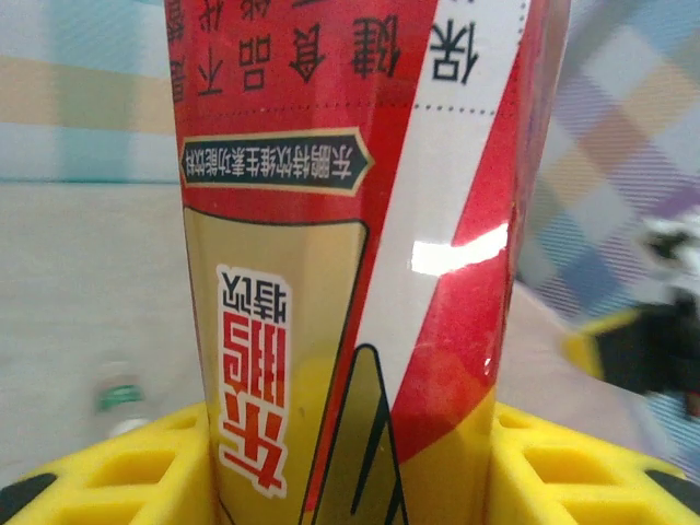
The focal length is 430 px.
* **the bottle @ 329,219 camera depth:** 2.4 inches
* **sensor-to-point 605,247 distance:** 30.1 inches
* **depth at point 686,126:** 25.7 inches
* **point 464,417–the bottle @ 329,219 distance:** 1.5 inches
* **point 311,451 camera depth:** 2.7 inches
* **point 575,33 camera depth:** 29.0 inches
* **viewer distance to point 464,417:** 2.7 inches
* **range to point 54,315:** 18.7 inches
